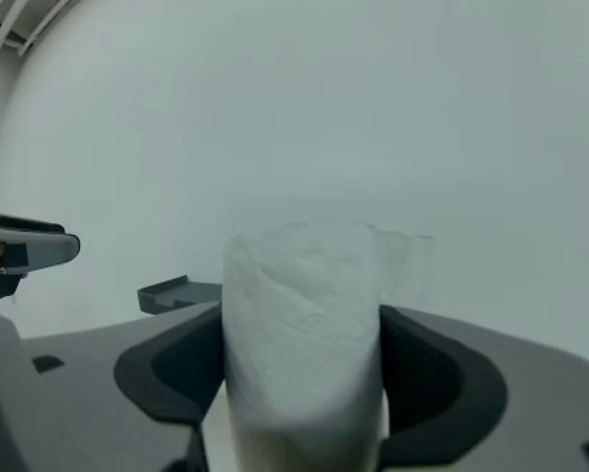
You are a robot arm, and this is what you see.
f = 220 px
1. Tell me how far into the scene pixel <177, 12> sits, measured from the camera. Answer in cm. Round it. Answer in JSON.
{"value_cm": 27}
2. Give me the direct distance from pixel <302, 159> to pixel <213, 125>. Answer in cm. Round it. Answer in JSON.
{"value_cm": 14}
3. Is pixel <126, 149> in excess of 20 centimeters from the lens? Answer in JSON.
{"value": true}
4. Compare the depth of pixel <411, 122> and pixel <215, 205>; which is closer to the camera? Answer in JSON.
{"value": "pixel <411, 122>"}
